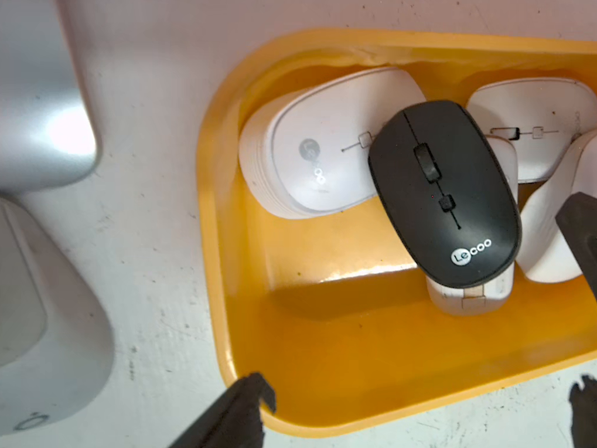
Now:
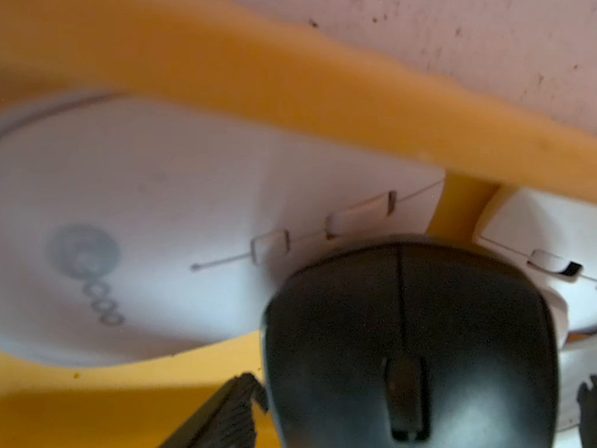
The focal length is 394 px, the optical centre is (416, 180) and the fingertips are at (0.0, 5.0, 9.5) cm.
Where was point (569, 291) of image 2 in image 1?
[517, 144]
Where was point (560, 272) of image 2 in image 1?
[512, 138]
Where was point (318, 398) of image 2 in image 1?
[395, 183]
